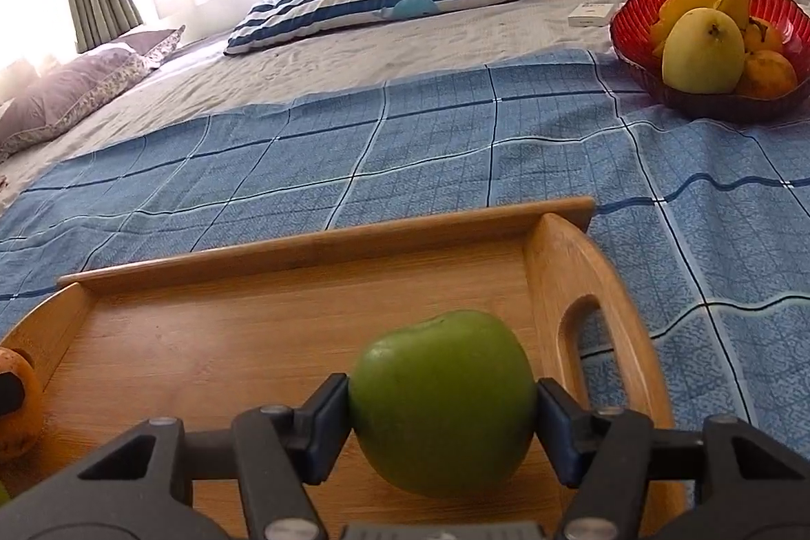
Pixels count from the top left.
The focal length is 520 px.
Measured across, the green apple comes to 4.7 cm.
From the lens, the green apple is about 11.4 cm away.
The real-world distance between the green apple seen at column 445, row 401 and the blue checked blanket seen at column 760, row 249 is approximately 20.3 cm.
